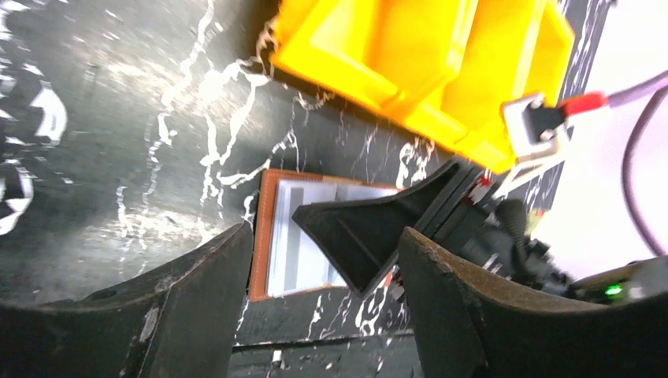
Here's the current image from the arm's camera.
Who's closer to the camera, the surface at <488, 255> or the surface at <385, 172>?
the surface at <488, 255>
